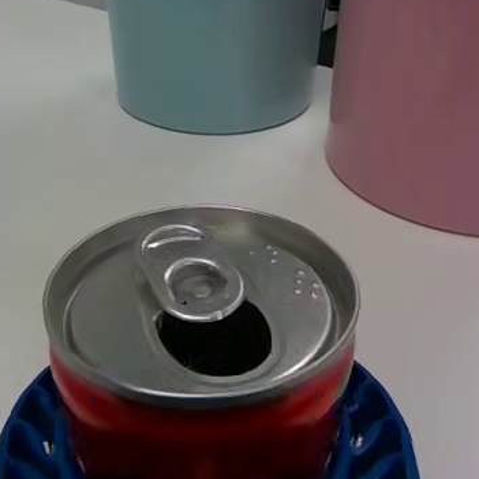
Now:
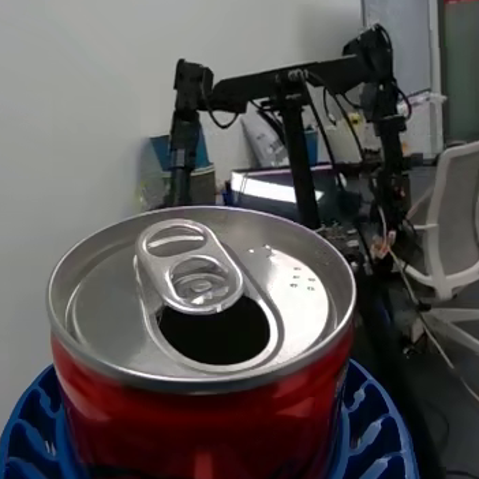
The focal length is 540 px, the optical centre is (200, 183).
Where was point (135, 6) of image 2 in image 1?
out of view
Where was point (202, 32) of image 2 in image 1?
out of view
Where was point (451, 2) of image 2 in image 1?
out of view
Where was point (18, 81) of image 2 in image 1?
out of view
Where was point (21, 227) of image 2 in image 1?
out of view
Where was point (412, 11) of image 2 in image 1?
out of view
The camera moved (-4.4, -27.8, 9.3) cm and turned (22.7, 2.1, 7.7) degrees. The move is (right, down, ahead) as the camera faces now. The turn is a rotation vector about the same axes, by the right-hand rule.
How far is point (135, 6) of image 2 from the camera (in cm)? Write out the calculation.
Same point in image 1: out of view, so can't triangulate
Estimated depth ≈ 191.8 cm
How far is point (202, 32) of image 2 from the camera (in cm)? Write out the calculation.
Same point in image 1: out of view, so can't triangulate
Estimated depth ≈ 225.8 cm
